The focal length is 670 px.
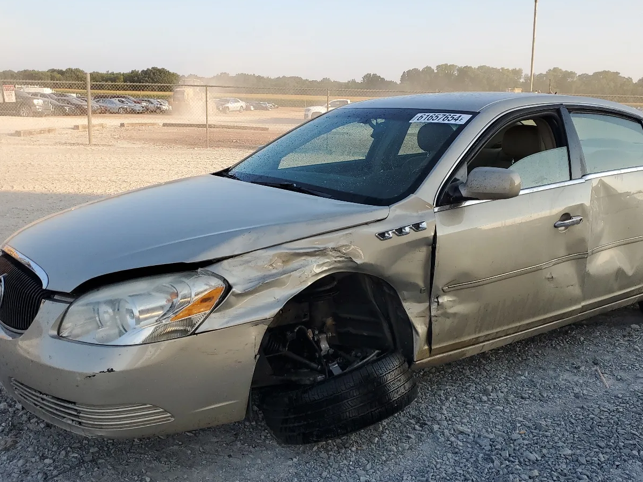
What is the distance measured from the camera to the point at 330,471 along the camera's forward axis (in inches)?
116

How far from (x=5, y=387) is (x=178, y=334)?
930mm

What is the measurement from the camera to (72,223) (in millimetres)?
3287

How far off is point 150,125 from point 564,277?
28.2 m

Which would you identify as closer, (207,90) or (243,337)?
(243,337)

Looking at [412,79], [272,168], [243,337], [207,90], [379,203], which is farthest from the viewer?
[412,79]

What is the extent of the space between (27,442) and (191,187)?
1535 millimetres

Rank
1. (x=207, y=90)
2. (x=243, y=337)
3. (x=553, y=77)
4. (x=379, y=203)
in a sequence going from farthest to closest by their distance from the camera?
(x=553, y=77), (x=207, y=90), (x=379, y=203), (x=243, y=337)

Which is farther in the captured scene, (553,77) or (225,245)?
(553,77)

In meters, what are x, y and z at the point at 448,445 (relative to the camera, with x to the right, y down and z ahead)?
(0.60, 0.98, 3.14)

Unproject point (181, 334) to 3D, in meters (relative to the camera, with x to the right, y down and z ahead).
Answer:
(-0.53, 0.36, 2.59)

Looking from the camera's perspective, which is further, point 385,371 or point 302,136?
point 302,136

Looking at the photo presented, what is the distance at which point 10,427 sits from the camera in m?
3.24

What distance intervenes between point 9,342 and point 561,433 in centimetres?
256

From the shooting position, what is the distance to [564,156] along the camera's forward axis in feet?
12.7

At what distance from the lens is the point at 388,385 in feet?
9.87

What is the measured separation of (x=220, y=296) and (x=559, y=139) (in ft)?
7.72

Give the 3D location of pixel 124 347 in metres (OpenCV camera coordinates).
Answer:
(-0.74, 0.40, 2.54)

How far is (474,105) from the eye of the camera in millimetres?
3803

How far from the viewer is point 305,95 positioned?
18683mm

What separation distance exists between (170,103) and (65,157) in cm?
2564

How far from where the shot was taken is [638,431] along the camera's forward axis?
10.7 ft

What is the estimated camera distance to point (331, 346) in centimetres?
326
